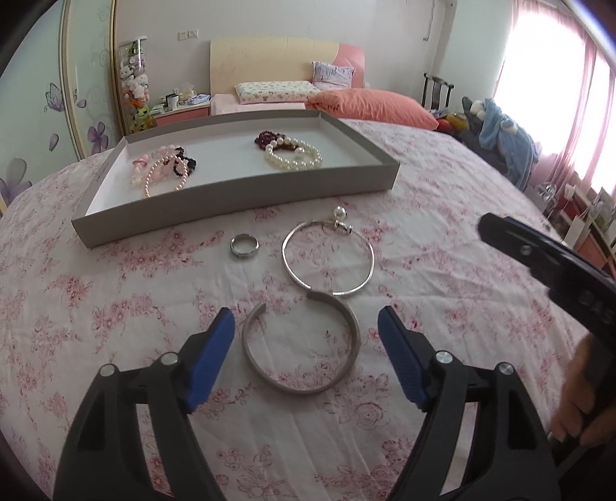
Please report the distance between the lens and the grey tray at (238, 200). 189 millimeters.
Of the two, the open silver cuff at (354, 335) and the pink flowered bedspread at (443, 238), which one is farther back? The pink flowered bedspread.
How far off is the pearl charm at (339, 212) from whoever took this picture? 201 millimeters.
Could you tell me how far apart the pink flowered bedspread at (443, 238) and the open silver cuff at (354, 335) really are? 145 millimeters.
